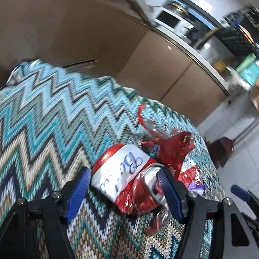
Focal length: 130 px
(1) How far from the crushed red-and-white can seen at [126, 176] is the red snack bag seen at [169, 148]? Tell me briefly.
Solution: About 0.077 m apart.
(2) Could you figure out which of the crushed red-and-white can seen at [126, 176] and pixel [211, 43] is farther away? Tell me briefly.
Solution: Pixel [211, 43] is further away.
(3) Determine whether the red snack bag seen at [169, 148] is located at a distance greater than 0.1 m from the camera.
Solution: yes
